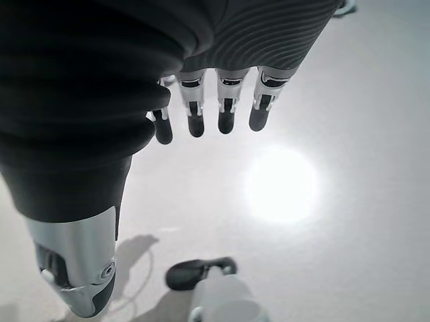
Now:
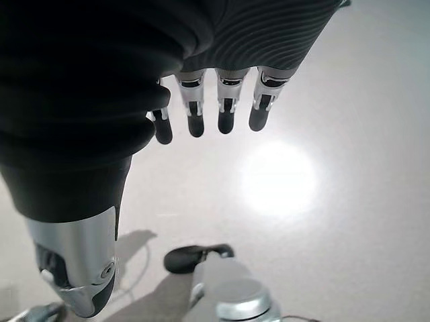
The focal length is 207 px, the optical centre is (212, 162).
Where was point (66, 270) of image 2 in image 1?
on the gripper
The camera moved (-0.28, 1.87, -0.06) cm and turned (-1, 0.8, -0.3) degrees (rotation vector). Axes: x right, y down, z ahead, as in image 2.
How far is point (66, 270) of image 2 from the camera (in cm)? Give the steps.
In image 1: it moves with the camera, so can't triangulate
Estimated depth ≈ 6.7 cm
